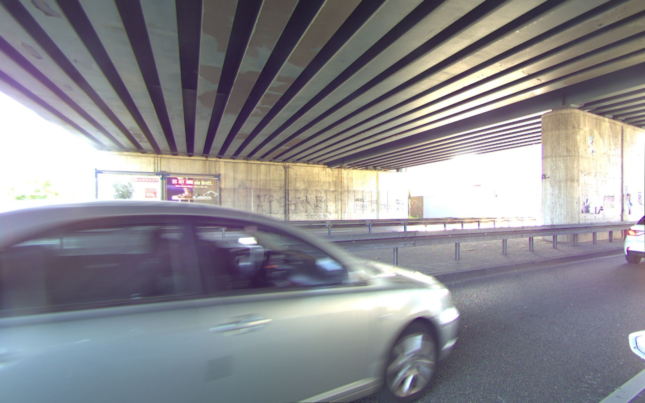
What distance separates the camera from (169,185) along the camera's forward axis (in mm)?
23055

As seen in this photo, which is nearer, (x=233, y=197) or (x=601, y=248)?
(x=601, y=248)

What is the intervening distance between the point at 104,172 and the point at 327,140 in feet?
47.1

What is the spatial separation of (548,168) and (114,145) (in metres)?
24.0

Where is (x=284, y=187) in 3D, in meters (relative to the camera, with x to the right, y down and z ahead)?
(-3.34, -1.27, 27.55)

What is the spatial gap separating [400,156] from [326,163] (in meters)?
6.62

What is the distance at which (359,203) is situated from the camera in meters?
31.5

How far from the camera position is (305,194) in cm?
2852

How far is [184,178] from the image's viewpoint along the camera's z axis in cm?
2356

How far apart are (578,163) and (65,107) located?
65.1 ft

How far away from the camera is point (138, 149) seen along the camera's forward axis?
25579 millimetres

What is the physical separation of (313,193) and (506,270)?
22355mm

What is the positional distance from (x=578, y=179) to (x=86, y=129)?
22.3 metres

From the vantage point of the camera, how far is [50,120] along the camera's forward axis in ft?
49.0

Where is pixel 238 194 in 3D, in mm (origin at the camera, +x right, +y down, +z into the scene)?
(-6700, -697, 25594)

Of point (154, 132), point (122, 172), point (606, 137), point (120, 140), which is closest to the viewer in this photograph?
point (606, 137)

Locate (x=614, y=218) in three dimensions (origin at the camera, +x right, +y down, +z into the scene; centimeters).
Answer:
(1234, 59, 1407)

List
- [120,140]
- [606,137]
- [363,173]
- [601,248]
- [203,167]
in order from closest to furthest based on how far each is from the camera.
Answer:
[601,248]
[606,137]
[120,140]
[203,167]
[363,173]

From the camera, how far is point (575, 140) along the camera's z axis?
12152 millimetres

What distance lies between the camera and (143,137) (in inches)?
753

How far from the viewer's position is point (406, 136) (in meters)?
21.9

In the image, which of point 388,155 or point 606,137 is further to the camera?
point 388,155

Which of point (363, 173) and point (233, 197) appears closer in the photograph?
point (233, 197)
